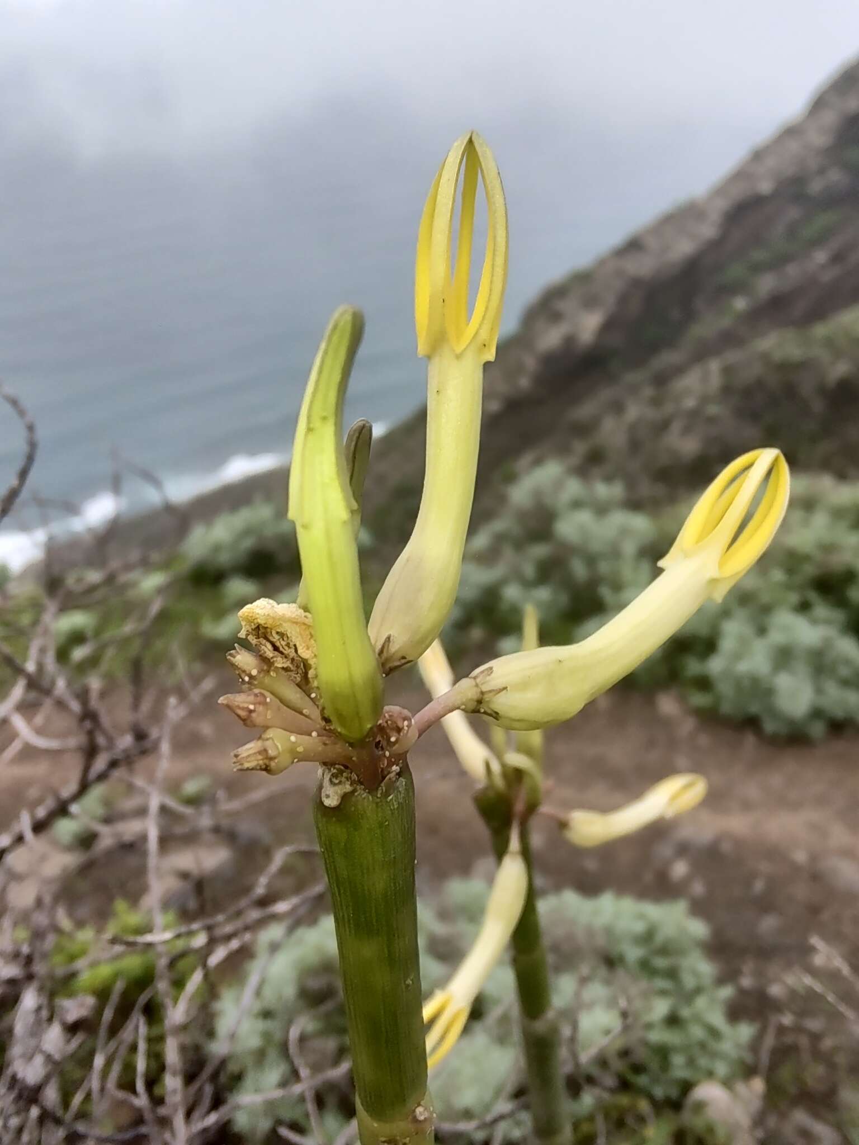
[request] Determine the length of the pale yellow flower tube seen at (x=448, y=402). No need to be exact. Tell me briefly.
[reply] Approximately 62 mm.
